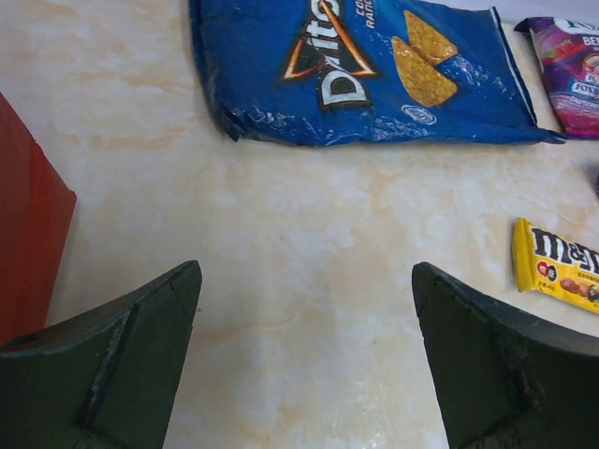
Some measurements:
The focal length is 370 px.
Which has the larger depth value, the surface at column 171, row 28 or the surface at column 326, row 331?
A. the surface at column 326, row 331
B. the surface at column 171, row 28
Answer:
B
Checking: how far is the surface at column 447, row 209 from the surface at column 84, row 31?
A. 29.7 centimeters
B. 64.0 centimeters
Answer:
A
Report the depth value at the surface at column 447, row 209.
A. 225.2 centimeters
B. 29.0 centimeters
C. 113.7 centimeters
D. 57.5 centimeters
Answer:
B
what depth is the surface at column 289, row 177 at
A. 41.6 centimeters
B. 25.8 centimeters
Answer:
B
